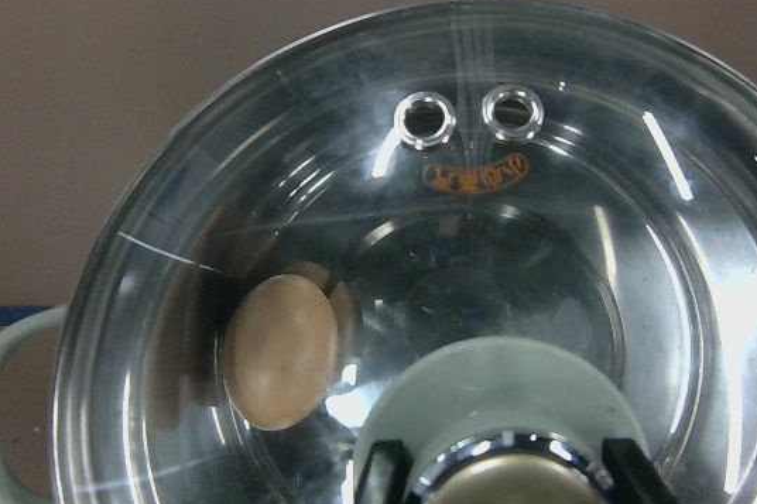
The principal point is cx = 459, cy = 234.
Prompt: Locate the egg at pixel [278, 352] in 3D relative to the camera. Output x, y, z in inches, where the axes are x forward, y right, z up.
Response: (9.3, -2.6, -1.7)

